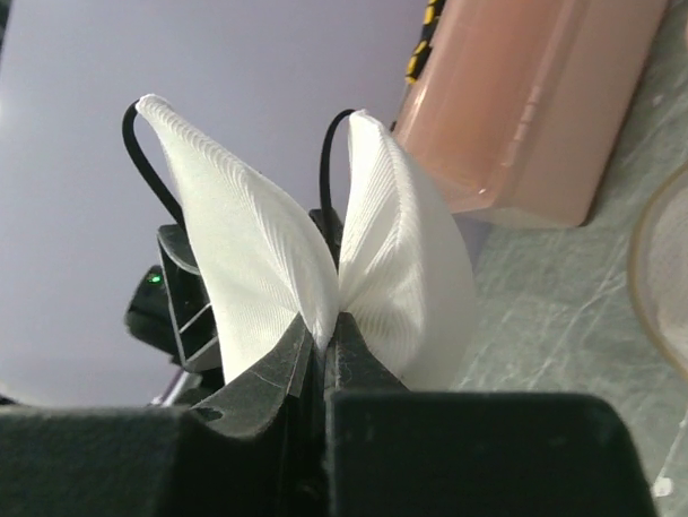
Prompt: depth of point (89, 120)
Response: 80.7 centimetres

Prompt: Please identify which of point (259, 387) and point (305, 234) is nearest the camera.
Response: point (259, 387)

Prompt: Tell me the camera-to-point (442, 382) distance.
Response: 14.1 centimetres

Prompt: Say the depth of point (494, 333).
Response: 64.4 centimetres

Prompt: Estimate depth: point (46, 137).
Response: 81.3 centimetres

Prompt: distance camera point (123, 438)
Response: 3.2 centimetres

